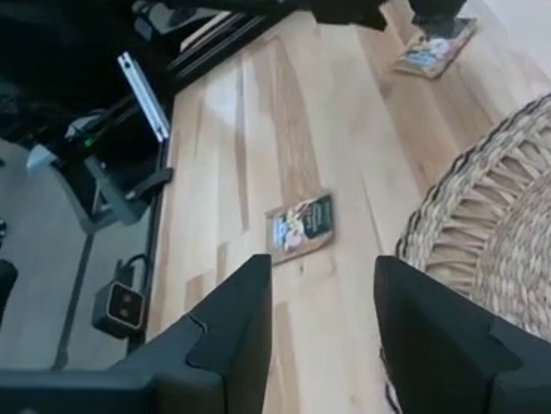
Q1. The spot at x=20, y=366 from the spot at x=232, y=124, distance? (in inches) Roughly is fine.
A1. 88 inches

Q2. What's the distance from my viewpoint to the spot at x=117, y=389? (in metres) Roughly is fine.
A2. 0.04 metres

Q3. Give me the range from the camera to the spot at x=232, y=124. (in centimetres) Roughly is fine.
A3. 65 centimetres

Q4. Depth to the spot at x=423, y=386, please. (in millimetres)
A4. 80 millimetres

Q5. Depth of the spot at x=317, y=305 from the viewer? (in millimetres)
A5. 406 millimetres

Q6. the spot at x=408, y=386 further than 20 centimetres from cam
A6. no

